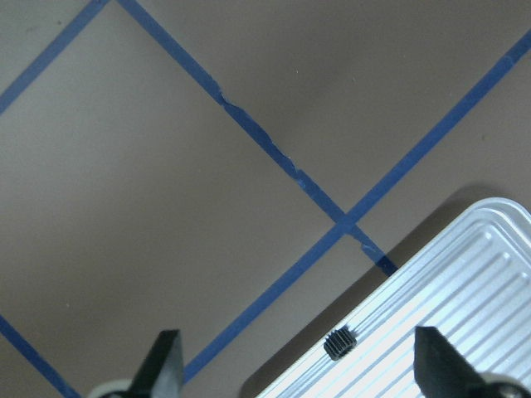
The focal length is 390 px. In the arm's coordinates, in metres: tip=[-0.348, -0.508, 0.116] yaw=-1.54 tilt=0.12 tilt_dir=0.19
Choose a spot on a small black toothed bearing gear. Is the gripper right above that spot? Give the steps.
Small black toothed bearing gear: at (340, 342)
Spot straight below the gripper: (287, 279)
Error right in the image ≈ 0.035 m
Error up in the image ≈ -0.040 m
Image right, in the arm's axes = (cos(yaw), sin(yaw)) = (cos(-1.54), sin(-1.54)) = (0.031, -1.000)
Image up, in the arm's axes = (-sin(yaw), cos(yaw)) = (1.000, 0.031)
Move = error right * image right + error up * image up = 0.035 * (0.031, -1.000) + (-0.040) * (1.000, 0.031) = (-0.039, -0.036) m
Target = tip + move = (-0.348, -0.508) + (-0.039, -0.036) = (-0.387, -0.544) m
Distance to move = sqrt((-0.039)^2 + (-0.036)^2) = 0.053 m
Lined up (within 0.02 m)? 0.053 >= 0.02, so no
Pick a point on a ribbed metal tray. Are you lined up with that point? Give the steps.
Ribbed metal tray: at (465, 286)
Spot straight below the gripper: (287, 279)
Error right in the image ≈ 0.127 m
Error up in the image ≈ -0.007 m
Image right, in the arm's axes = (cos(yaw), sin(yaw)) = (cos(-1.54), sin(-1.54)) = (0.031, -1.000)
Image up, in the arm's axes = (-sin(yaw), cos(yaw)) = (1.000, 0.031)
Move = error right * image right + error up * image up = 0.127 * (0.031, -1.000) + (-0.007) * (1.000, 0.031) = (-0.003, -0.127) m
Target = tip + move = (-0.348, -0.508) + (-0.003, -0.127) = (-0.351, -0.635) m
Distance to move = sqrt((-0.003)^2 + (-0.127)^2) = 0.127 m
Lined up (within 0.02 m)? 0.127 >= 0.02, so no
